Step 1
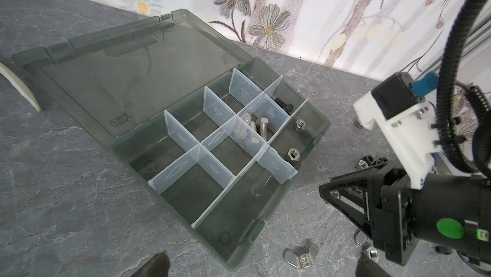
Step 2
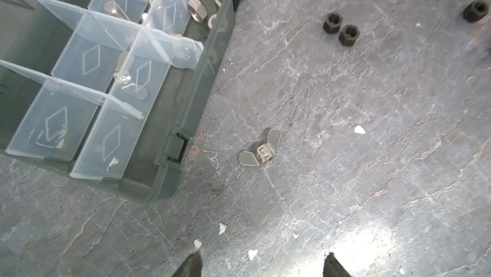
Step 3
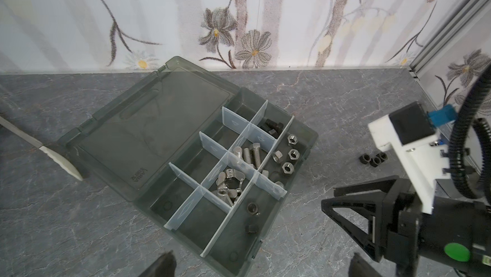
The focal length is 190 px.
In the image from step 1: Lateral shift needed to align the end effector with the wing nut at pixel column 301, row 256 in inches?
right by 2.3
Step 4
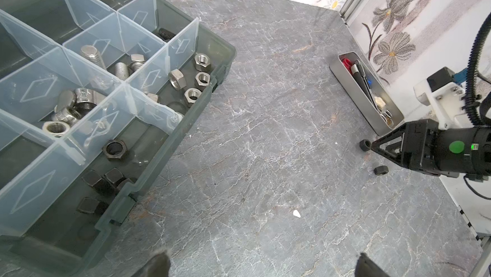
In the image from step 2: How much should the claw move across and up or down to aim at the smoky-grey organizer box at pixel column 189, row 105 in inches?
left by 2.7, up by 1.8
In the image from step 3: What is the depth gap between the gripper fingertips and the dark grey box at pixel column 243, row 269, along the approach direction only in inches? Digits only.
4.9
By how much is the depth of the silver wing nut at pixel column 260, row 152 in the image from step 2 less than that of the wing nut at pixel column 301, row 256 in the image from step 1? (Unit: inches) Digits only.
2.4
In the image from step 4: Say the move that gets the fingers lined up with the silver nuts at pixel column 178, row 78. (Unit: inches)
left by 4.3, up by 2.3
